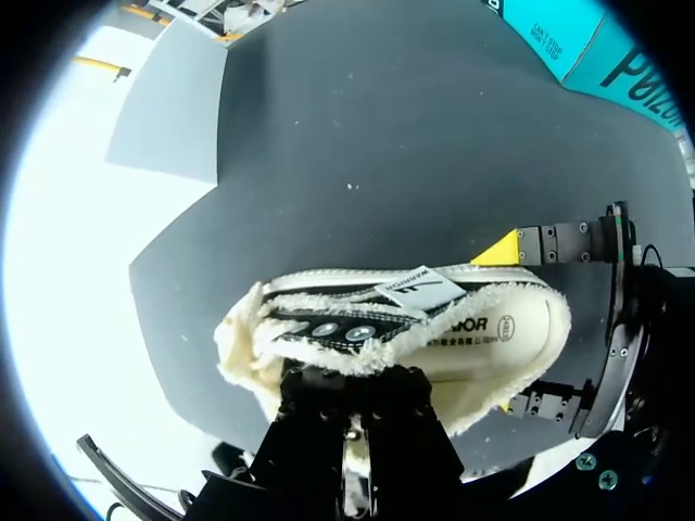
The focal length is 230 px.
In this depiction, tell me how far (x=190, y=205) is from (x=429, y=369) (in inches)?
11.85

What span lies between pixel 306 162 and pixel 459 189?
12.5 centimetres

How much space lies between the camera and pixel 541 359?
0.10 metres

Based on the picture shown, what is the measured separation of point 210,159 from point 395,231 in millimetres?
219

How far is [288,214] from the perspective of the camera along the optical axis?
18.6cm

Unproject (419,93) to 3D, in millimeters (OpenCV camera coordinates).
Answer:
(55, -144, 146)

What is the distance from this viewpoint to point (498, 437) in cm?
14.5

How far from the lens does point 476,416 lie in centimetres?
9.3

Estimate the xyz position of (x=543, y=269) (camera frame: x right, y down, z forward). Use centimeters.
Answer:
(14.5, 0.2, 13.2)

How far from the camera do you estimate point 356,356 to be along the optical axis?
85 mm

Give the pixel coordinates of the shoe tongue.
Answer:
(418, 290)

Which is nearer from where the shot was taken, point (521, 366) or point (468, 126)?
point (521, 366)

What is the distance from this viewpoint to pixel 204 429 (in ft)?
0.92

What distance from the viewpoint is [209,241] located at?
0.22m

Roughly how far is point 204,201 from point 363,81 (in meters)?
0.21

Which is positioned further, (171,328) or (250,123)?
(171,328)

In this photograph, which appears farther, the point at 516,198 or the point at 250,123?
the point at 250,123

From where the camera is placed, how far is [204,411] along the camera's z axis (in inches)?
10.43
